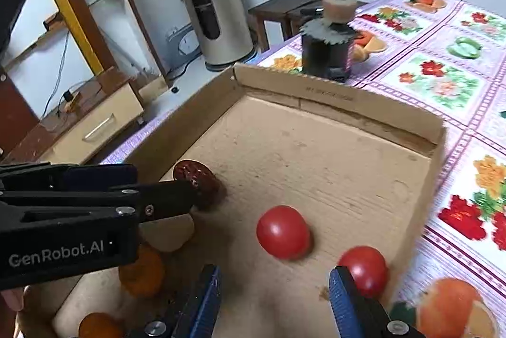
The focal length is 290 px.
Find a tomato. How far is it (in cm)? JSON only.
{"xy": [283, 232], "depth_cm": 16.4}
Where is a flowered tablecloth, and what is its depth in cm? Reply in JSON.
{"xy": [502, 174], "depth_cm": 18.8}
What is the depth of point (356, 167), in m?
0.21
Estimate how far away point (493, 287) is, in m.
0.14
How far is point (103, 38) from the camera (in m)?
1.43
